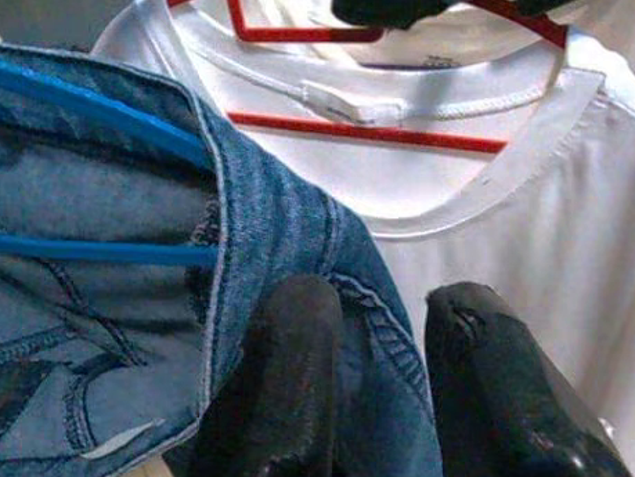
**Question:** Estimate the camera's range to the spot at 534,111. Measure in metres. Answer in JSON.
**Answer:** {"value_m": 0.260}

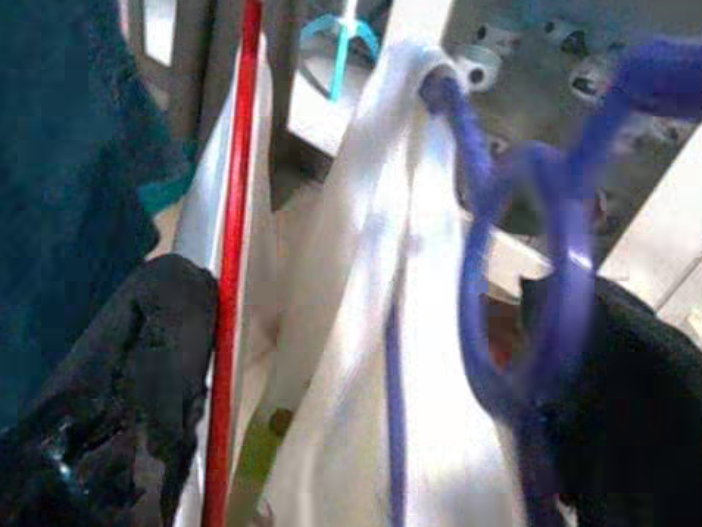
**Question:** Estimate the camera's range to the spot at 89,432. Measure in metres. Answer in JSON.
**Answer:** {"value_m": 0.063}

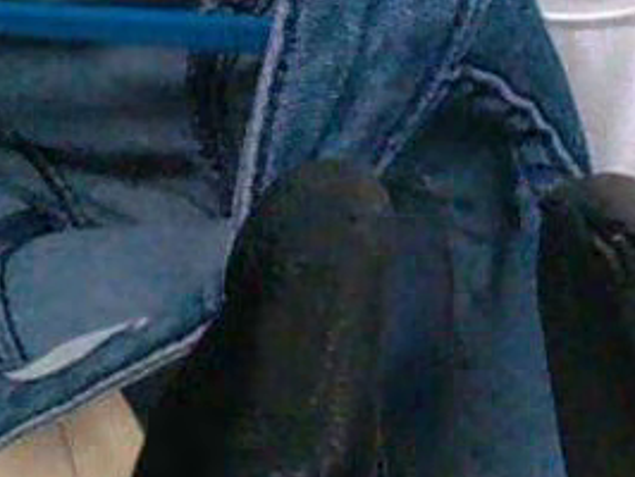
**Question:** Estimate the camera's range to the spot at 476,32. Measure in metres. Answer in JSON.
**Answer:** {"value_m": 0.155}

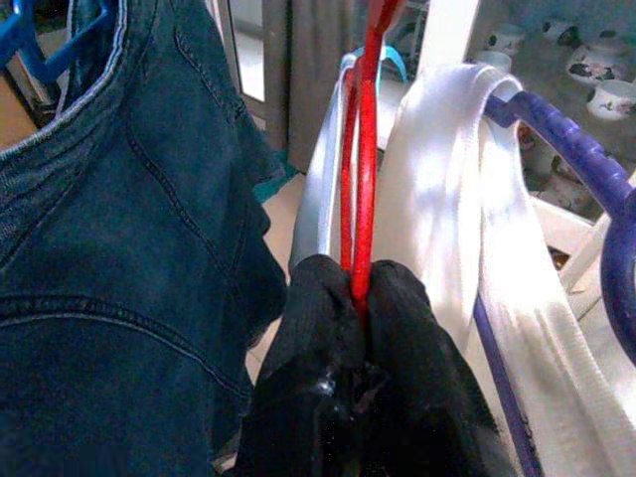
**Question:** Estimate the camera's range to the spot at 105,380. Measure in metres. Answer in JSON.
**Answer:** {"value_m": 0.196}

